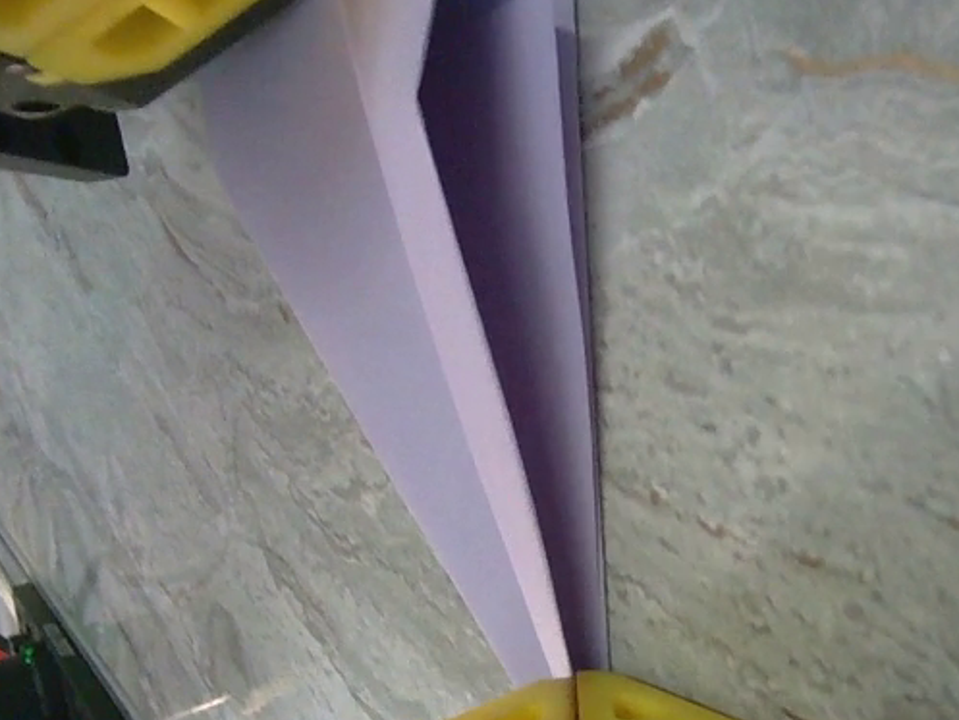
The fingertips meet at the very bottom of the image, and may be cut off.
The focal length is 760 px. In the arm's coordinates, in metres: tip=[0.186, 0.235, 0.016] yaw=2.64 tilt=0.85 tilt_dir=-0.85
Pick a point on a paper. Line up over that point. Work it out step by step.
Paper: pixel (469, 352)
Spot straight below the gripper: (601, 703)
Error right in the image: about -0.021 m
Error up in the image: about 0.044 m
Image right, in the arm's axes = (cos(yaw), sin(yaw)) = (cos(2.64), sin(2.64)) = (-0.877, 0.481)
Image up, in the arm's axes = (-sin(yaw), cos(yaw)) = (-0.481, -0.877)
Move = error right * image right + error up * image up = -0.021 * (-0.877, 0.481) + 0.044 * (-0.481, -0.877) = (-0.003, -0.049) m
Target = tip + move = (0.186, 0.235) + (-0.003, -0.049) = (0.183, 0.186) m
Distance to move = sqrt((-0.003)^2 + (-0.049)^2) = 0.049 m
Lined up before the move (within 0.02 m)? 0.049 >= 0.02, so no
